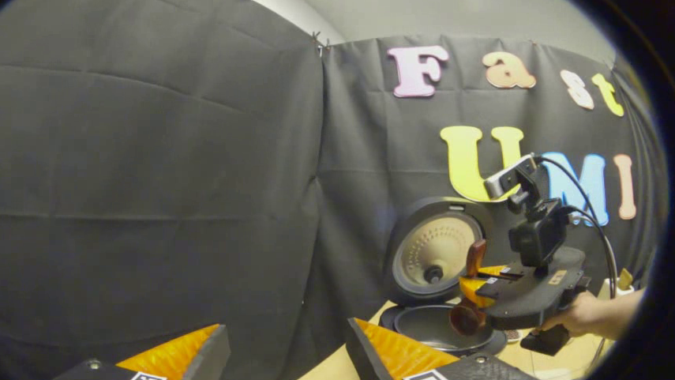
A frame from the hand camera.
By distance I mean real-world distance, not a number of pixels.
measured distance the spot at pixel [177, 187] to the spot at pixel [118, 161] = 192 mm
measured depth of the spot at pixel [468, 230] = 498 mm
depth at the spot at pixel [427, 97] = 1014 mm
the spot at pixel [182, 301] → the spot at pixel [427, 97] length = 1275 mm
